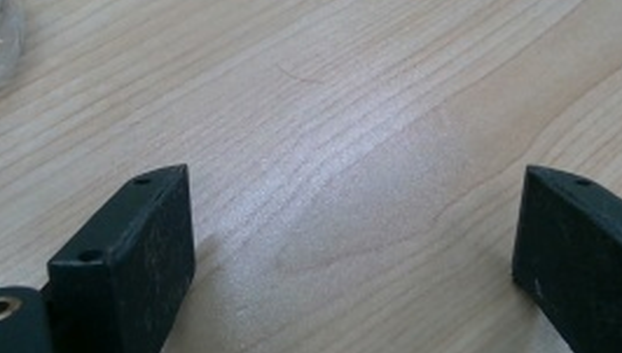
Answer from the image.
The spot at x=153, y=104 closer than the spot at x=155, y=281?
nope
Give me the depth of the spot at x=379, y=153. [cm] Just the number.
12.0
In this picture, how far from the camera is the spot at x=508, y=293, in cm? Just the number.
10.4
